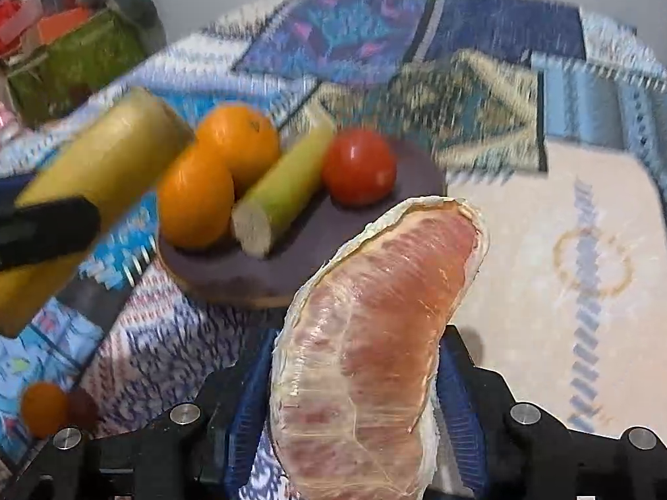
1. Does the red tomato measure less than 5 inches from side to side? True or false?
true
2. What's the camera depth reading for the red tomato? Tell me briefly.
9.8 inches, roughly.
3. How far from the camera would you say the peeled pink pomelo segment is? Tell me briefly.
Its depth is about 3.8 inches.
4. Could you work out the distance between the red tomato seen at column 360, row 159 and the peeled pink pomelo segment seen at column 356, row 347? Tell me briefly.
I get 6.7 inches.
